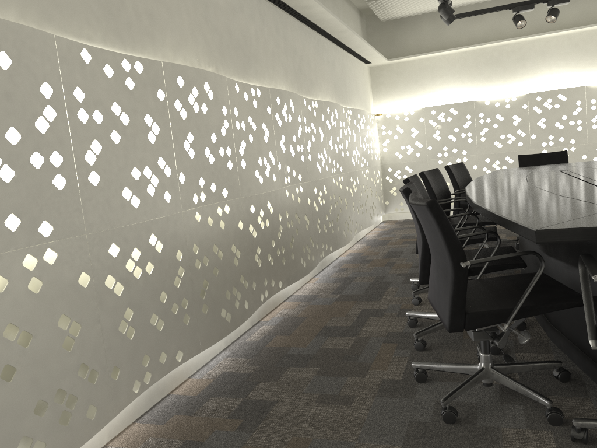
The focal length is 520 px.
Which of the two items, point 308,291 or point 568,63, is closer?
point 308,291

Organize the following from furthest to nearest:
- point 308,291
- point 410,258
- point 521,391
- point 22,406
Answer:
point 410,258 > point 308,291 > point 521,391 > point 22,406

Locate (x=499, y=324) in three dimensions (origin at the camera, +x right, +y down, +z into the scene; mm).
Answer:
(665, 331, 1712)

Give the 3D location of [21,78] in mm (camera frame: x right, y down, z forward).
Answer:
(-813, -428, 1520)

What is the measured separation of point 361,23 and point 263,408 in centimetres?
556

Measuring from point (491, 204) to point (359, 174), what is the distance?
3348 millimetres

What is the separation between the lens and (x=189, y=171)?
2377mm

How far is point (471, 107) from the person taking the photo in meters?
6.26

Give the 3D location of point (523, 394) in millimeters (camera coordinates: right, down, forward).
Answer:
(765, 580, 1759)

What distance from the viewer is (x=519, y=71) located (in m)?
6.15

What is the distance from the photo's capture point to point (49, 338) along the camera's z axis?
1.57 metres

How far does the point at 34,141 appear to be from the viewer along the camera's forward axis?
1560 millimetres

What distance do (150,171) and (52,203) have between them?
52cm

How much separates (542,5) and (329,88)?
3021 mm

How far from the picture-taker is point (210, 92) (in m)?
2.72

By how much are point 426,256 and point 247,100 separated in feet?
4.69

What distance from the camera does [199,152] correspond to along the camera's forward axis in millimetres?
2465

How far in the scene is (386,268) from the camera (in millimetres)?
4140

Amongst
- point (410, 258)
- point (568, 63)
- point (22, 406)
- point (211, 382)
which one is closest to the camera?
point (22, 406)

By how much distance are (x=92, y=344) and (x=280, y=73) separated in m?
2.52

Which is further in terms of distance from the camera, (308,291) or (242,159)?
(308,291)

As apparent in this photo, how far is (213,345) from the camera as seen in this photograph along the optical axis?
2.59m

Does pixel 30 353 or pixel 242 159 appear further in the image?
pixel 242 159
